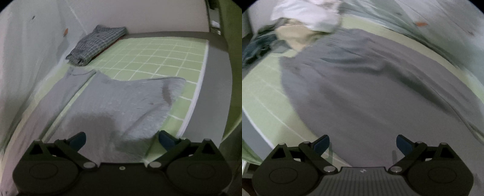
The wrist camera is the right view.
> What's the length of the vector from the spot at (380, 46) to the spot at (361, 111) in mm? No need to be exact.
About 261 millimetres
> What's the length of the vector from the spot at (389, 93) to the spot at (274, 63) in mm? No need to be exact.
About 328 millimetres
> What's the length of the vector from the spot at (312, 53) to the spot at (377, 32) in mm? No need to be exact.
About 302 millimetres
> What's the depth to the spot at (361, 111) in mm? No need to be exact.
About 198 millimetres
> What's the depth to the spot at (274, 63) in mm? No need to be exact.
About 233 millimetres
> How far into the scene is the spot at (380, 46), counting from the camera in mm? No need to be exact.
About 332 millimetres
> From where the camera is, is the spot at (350, 133) the more distant one compared to the spot at (312, 53)?
No
> So how far away from us is the spot at (377, 32) in this picture in mm? No need to be exact.
About 401 millimetres
